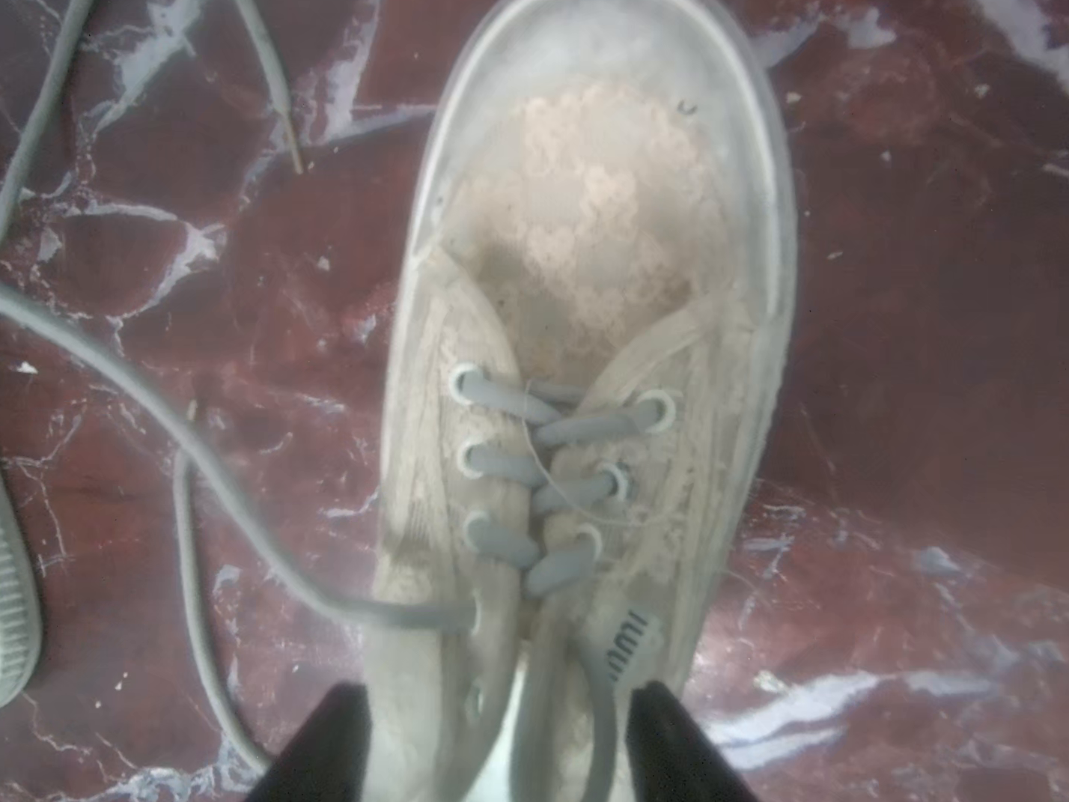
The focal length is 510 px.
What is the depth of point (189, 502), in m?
0.197
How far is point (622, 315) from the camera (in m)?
0.122
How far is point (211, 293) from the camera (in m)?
0.186
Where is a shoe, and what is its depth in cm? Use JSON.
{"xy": [600, 265], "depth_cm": 12.1}
